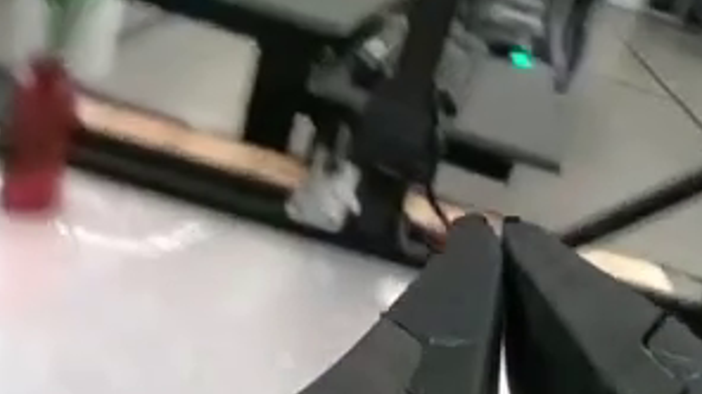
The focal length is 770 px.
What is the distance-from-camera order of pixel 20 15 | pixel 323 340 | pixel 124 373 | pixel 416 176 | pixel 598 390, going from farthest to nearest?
pixel 20 15, pixel 416 176, pixel 323 340, pixel 124 373, pixel 598 390

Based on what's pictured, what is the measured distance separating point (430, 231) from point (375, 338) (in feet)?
2.37

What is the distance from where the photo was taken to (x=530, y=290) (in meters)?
0.09

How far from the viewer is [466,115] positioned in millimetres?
1046

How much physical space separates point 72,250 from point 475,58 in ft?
2.79

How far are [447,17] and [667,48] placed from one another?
4895 mm

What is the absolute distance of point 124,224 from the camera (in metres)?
0.70

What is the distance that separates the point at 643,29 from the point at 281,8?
15.423ft

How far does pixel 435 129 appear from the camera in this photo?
71.5cm

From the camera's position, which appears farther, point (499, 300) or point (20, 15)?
point (20, 15)

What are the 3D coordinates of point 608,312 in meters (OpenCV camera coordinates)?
(0.025, 0.011, 0.075)

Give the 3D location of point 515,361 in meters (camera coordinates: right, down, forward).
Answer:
(0.020, 0.020, 0.094)

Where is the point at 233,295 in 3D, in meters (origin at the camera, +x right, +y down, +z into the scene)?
(-0.093, 0.078, 0.648)

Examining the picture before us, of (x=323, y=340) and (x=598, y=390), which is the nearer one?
(x=598, y=390)

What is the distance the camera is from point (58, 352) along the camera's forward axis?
542 mm

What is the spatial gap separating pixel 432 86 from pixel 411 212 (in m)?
0.16

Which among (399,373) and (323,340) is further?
(323,340)

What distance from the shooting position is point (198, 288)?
647 mm

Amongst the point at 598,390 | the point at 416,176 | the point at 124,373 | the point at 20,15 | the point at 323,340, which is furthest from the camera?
the point at 20,15

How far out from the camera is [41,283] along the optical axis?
1.975ft

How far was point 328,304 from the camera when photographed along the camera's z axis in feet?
2.20

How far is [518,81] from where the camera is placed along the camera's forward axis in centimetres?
130.3

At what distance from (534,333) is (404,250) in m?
0.68
